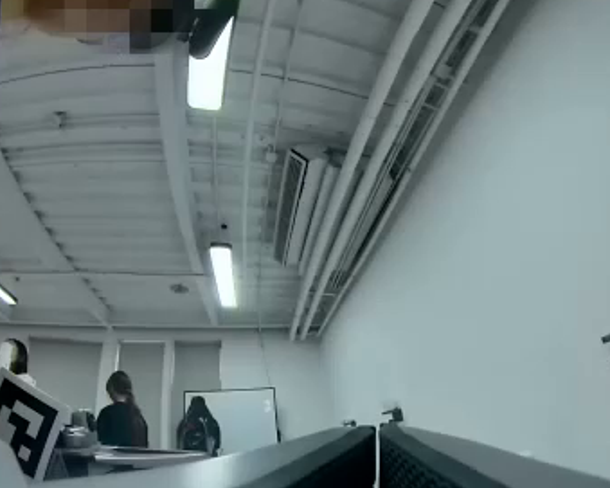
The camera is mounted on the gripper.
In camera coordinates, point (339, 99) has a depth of 1.82 m.
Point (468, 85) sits 1.35 m from the camera.
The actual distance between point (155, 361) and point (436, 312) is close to 4.09 m.
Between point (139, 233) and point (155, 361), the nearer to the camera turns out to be point (139, 233).
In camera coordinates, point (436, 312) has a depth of 1.47 m.
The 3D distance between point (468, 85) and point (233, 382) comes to 4.31 m.
